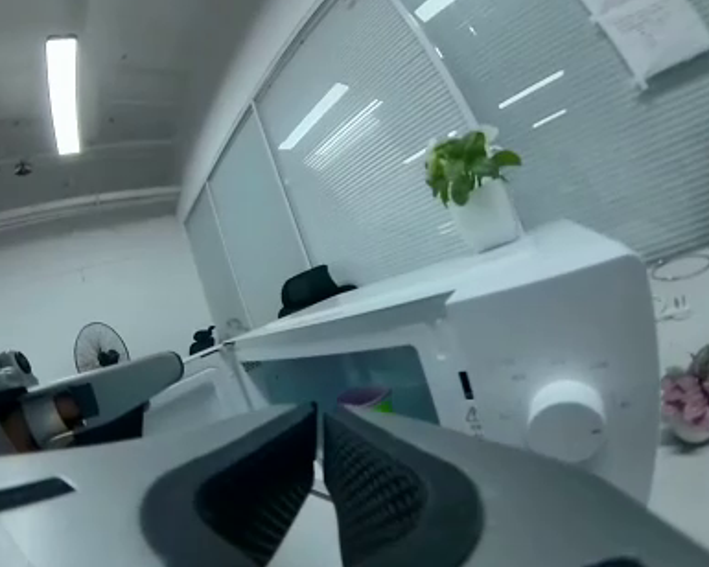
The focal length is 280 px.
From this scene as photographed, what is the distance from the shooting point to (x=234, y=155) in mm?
1875

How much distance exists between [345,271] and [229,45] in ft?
6.433

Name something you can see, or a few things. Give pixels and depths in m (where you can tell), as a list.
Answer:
- small pink flower (695,398)
- control knob (566,416): 0.104 m

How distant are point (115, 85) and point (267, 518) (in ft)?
11.660

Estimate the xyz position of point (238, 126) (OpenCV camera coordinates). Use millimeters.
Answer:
(-839, -1159, 1744)

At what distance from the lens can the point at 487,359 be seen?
0.452 feet

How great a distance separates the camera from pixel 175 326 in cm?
287.4

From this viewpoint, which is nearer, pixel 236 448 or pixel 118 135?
pixel 236 448

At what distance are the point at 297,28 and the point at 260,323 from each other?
2.114 m

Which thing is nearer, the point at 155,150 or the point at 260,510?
the point at 260,510

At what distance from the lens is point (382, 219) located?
1.210 m

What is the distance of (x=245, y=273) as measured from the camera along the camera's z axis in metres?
2.209

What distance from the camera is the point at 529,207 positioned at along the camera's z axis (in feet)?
2.704

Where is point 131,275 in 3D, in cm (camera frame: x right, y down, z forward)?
(-260.6, -6.6, 266.8)

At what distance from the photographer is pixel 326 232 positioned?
1.452 meters

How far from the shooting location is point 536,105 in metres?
0.705

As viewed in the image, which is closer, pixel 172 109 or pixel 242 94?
pixel 242 94

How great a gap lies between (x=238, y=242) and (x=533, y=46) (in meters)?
2.217
